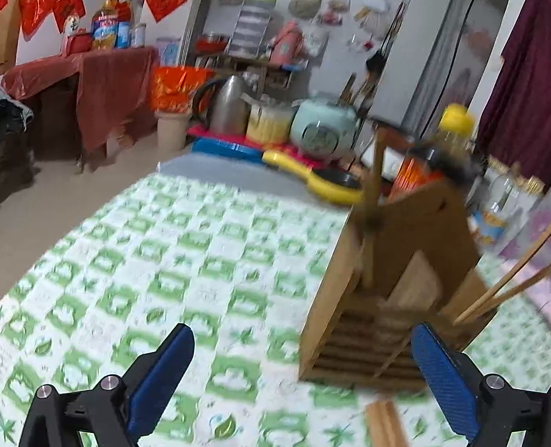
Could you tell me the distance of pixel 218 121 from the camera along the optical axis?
917 mm

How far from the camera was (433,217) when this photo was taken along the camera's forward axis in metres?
0.199

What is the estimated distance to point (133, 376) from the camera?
69 millimetres

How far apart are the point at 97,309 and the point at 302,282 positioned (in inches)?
10.02

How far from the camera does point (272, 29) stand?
6.117 ft

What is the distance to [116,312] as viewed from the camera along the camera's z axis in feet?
0.764

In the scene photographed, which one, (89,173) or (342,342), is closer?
(342,342)

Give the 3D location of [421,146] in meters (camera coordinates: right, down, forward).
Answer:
(0.132, -0.074, 0.218)

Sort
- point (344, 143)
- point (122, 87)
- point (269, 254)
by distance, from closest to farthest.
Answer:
point (269, 254) → point (344, 143) → point (122, 87)

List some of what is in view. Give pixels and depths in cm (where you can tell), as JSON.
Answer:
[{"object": "green-checked tablecloth", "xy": [197, 258], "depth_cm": 34.2}, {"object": "wooden utensil holder", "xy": [390, 293]}, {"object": "yellow pan", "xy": [328, 179], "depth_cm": 66.0}, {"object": "yellow cap", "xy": [456, 126], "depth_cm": 19.8}]

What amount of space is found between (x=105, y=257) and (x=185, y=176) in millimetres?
325

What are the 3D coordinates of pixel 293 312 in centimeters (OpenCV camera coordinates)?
(2.0, 10.2, 29.7)

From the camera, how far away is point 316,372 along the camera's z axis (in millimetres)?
212

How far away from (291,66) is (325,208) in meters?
1.646

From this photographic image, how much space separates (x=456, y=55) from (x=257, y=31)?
163.6 centimetres

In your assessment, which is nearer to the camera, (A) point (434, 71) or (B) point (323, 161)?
(B) point (323, 161)

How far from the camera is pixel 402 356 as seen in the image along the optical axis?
0.197m

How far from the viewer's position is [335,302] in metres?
0.183
